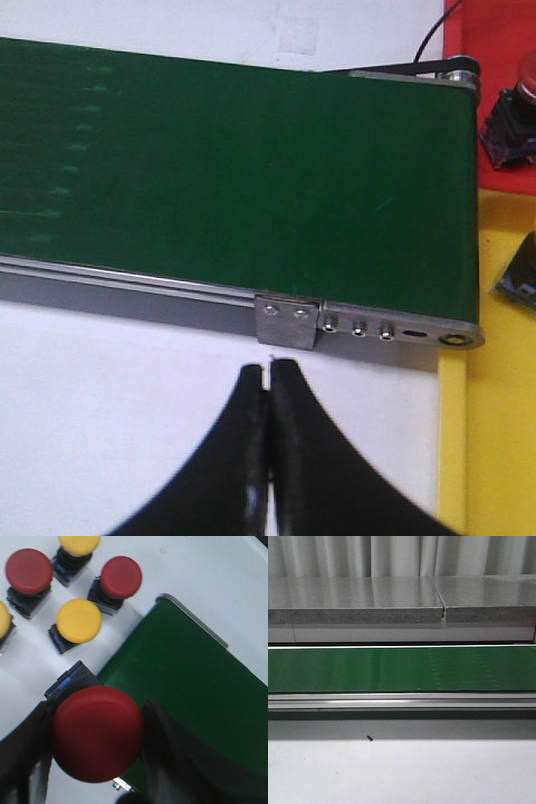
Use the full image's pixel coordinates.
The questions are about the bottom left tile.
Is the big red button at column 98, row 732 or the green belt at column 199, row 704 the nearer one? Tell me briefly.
Should be the big red button.
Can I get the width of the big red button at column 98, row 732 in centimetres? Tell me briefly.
Something like 3.7 cm.
